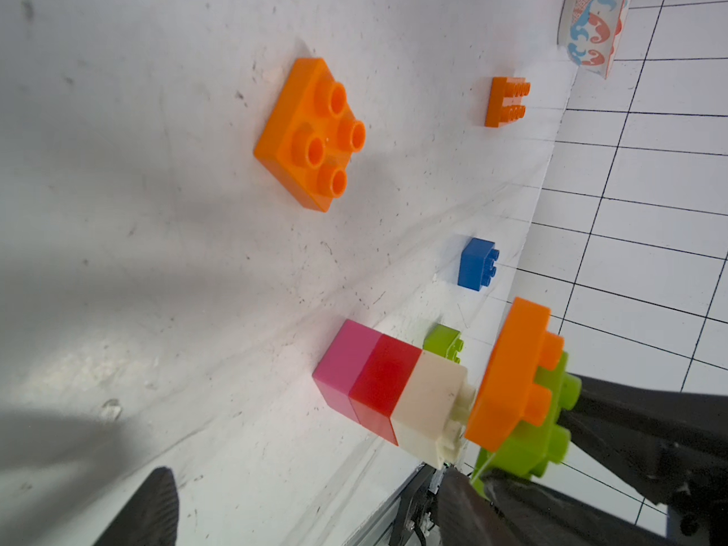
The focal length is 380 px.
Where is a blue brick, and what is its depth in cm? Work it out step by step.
Pixel: (480, 255)
Edges: (472, 289), (484, 240)
Size in pixels = sqrt((484 - 472)^2 + (289 - 240)^2) = 50 px
Physical size: about 4.2 cm
Distance = focal length * physical size / size in pixels = 380 * 4.2 / 50 = 31.9 cm
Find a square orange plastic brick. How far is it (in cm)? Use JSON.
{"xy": [314, 133], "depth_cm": 10.5}
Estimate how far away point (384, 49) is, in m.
0.147
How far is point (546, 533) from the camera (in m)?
0.119
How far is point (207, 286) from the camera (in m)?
0.107
